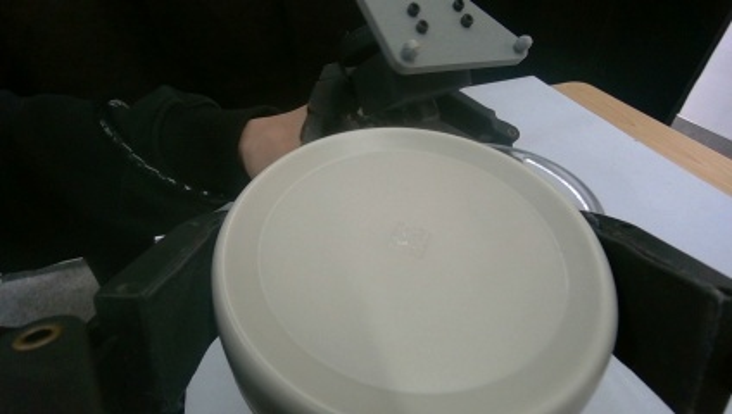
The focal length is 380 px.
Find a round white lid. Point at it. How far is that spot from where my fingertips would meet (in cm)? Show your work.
Where the fingertips would meet: at (394, 235), depth ≈ 11.2 cm
Round white lid: at (415, 288), depth ≈ 7.0 cm
Forward = object depth - fingertip depth = 7.0 - 11.2 = -4.2 cm
Right of the fingertips ≈ 0.0 cm
Down from the fingertips ≈ 0.7 cm
Straight-line distance = √(forward² + right² + down²) = √((-4.2)² + 0.0² + 0.7²) = 4.3 cm
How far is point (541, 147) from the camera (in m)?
0.430
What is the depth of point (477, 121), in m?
0.194
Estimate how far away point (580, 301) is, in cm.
6.9
